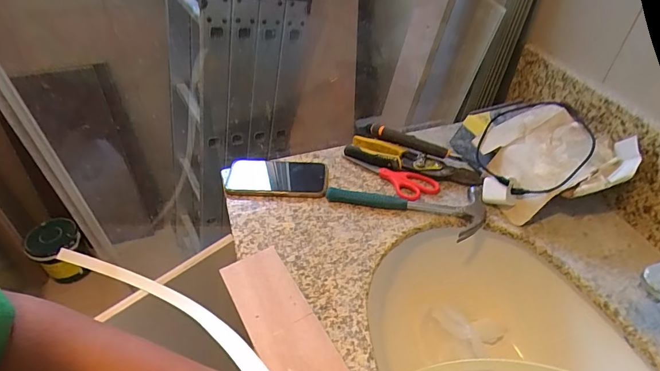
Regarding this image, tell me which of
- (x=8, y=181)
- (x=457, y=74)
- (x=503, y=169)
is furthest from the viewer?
(x=8, y=181)

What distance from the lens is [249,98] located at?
670 millimetres

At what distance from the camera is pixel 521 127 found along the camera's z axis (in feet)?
2.116

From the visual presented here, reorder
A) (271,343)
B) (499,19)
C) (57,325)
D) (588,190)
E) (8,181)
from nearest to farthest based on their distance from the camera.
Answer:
(57,325) < (271,343) < (588,190) < (499,19) < (8,181)

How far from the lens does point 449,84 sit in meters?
0.862

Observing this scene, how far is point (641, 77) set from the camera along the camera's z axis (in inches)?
23.95

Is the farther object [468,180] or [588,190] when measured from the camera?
[468,180]

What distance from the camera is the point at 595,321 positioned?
0.659 meters

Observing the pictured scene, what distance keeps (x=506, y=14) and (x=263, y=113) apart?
0.575 meters

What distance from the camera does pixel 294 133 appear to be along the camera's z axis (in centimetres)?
102.3

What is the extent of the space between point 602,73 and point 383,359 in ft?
1.846

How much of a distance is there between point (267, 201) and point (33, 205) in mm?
1373

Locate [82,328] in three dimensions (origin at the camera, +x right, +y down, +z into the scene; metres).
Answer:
(-0.216, 0.125, 0.343)

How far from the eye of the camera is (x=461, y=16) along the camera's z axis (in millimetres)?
803

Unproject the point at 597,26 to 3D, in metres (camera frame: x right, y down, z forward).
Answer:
(0.410, -0.244, 0.603)

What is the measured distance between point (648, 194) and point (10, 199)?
6.440 feet

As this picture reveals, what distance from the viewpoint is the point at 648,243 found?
0.579 m

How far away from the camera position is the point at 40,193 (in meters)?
1.501

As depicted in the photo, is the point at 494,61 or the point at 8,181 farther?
the point at 8,181

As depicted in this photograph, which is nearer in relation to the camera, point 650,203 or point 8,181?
point 650,203

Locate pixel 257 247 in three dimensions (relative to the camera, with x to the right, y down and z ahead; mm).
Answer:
(-109, 93, 585)

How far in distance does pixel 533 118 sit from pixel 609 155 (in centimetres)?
12.1

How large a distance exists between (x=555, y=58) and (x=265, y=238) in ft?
1.930
